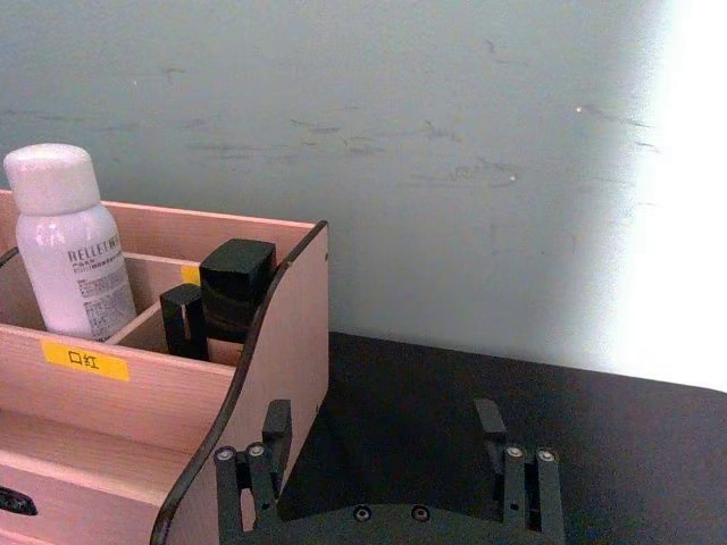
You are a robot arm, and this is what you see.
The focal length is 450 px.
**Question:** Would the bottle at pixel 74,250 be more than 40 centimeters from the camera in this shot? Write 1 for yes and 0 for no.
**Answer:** 0

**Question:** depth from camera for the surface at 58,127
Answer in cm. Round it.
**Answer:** About 41 centimeters.

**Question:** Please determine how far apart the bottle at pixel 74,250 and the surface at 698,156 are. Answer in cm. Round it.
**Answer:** About 39 centimeters.

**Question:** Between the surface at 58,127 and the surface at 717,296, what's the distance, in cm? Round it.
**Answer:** About 58 centimeters.

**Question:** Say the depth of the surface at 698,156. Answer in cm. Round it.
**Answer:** About 31 centimeters.

